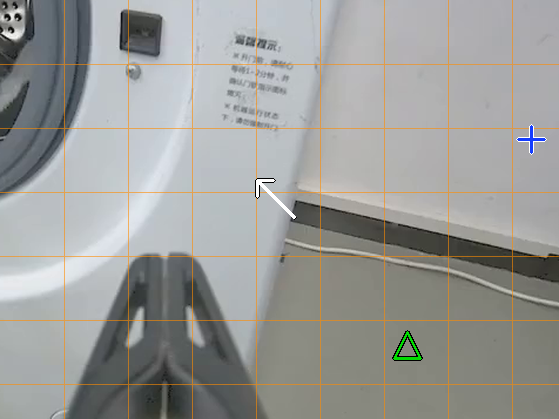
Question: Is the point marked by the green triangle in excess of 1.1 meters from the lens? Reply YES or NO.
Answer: NO

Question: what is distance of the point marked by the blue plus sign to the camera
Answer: approximately 0.845 meters

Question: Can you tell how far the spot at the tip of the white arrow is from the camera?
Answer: approximately 0.316 meters

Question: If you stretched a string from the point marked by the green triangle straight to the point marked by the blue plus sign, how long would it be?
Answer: approximately 0.317 meters

